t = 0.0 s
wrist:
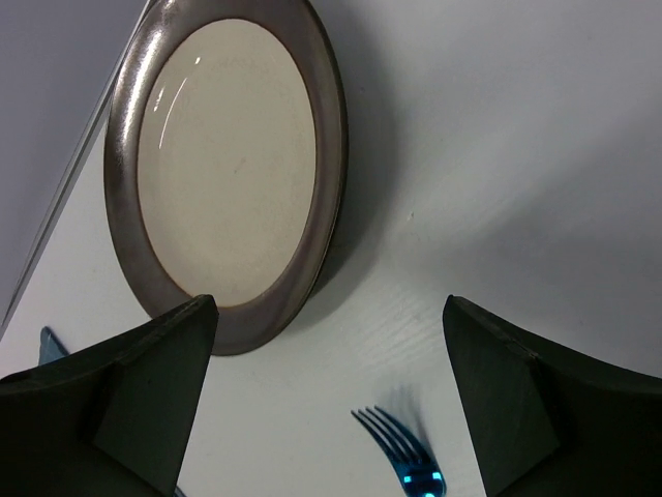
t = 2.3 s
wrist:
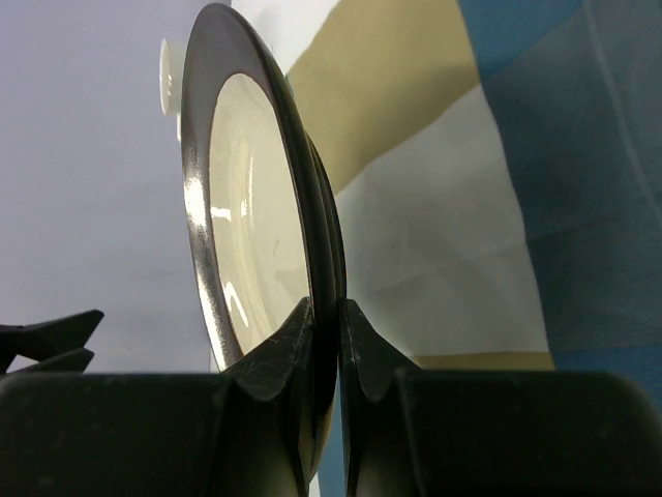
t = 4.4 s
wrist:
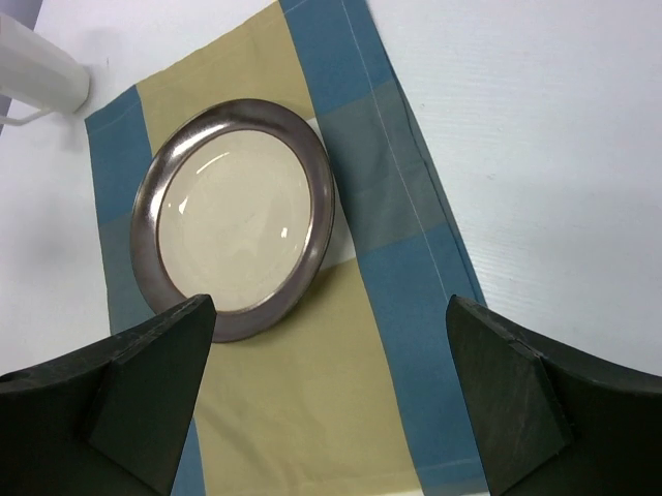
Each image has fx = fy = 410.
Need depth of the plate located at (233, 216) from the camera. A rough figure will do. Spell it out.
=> thirty-eight centimetres
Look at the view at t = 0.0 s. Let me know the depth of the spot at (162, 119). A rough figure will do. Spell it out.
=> thirty-one centimetres
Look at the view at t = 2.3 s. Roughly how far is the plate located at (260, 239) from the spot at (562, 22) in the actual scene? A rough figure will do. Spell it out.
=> eighteen centimetres
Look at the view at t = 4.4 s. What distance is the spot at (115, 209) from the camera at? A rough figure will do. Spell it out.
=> forty-six centimetres
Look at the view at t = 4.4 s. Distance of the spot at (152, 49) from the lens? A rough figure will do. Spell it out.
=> forty-nine centimetres
